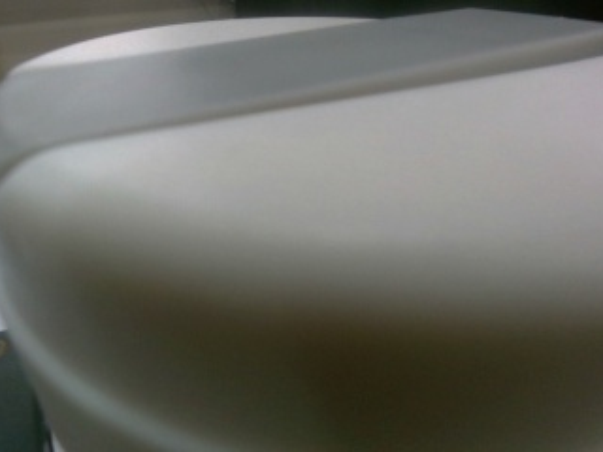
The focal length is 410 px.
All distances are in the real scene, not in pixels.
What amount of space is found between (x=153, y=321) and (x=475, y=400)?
40 mm

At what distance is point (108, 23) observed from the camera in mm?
1294

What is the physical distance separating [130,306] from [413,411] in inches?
1.41

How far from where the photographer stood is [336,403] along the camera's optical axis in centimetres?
4.7

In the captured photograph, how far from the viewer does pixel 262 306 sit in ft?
0.154

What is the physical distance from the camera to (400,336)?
47 mm

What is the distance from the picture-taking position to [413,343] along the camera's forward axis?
0.155 feet

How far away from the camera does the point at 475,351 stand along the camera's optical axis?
4.9 centimetres

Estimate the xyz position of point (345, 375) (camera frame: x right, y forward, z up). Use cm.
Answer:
(0.5, 4.6, -1.7)

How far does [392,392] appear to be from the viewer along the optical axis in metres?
0.047

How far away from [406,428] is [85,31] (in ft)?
5.053

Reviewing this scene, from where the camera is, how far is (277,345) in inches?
1.83

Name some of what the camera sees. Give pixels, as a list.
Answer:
- lid [343, 236]

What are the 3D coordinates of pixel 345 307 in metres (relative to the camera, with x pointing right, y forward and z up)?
(0.005, 0.047, -0.009)
